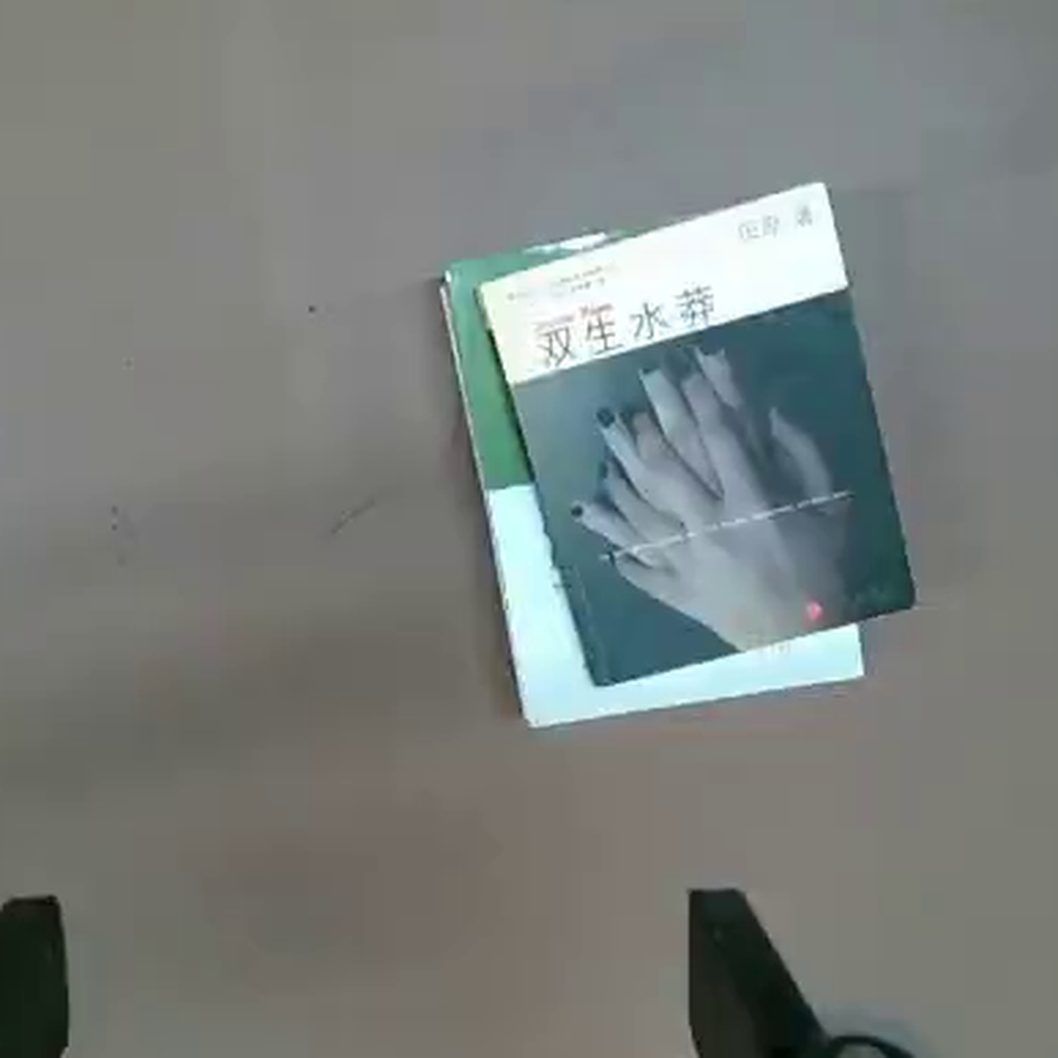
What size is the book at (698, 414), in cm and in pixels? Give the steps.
Physical size: about 20.9 cm
Edge pixels: (650, 233), (761, 648)
Size in pixels = sqrt((761 - 650)^2 + (648 - 233)^2) = 430 px
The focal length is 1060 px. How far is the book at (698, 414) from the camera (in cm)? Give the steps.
Depth = focal length * physical size / size in pixels = 1060 * 20.9 / 430 = 51.5 cm
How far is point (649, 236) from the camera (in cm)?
49.0
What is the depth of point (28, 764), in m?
0.61
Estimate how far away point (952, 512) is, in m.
0.56
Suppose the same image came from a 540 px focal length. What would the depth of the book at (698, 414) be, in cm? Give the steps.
Depth = focal length * physical size / size in pixels = 540 * 20.9 / 430 = 26.2 cm
